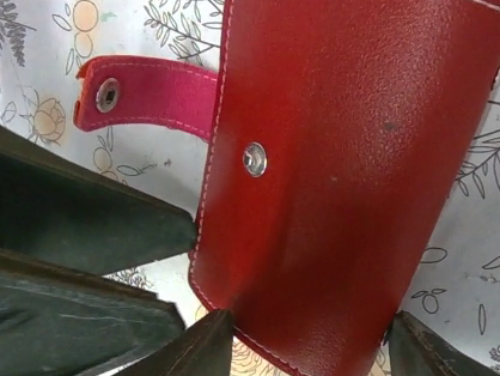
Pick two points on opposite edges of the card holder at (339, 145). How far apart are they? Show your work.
True size ≈ 9.6 cm
Edge pixels: (109, 56), (443, 203)
Size in the image = √((443 − 109)² + (203 − 56)²) = 365 px
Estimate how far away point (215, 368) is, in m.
0.12
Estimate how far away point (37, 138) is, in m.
0.21
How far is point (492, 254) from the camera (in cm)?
13.7
